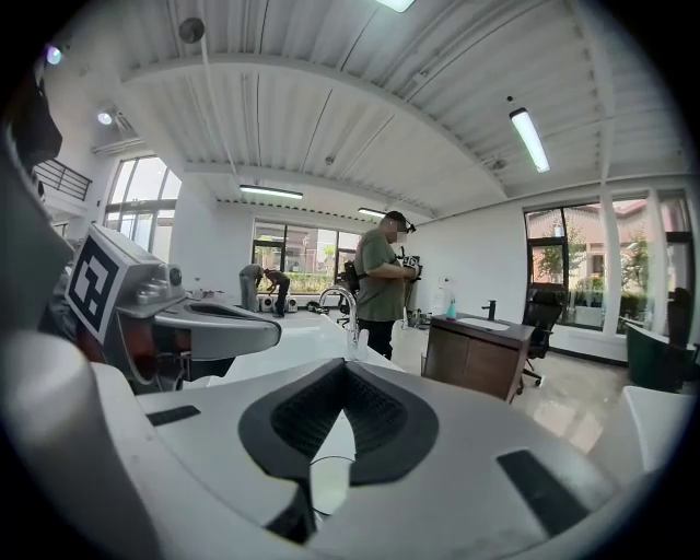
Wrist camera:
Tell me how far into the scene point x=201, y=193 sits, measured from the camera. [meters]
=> 2.62 metres
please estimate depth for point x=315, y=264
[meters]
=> 4.80 metres
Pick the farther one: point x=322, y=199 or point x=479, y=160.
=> Point x=322, y=199
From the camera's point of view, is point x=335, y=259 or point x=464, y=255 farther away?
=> Point x=335, y=259
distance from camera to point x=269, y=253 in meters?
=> 4.28 metres
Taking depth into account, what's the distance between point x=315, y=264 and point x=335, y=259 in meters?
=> 0.61 metres
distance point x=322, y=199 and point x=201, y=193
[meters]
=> 2.72 metres
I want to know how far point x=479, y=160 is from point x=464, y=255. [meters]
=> 2.03 metres
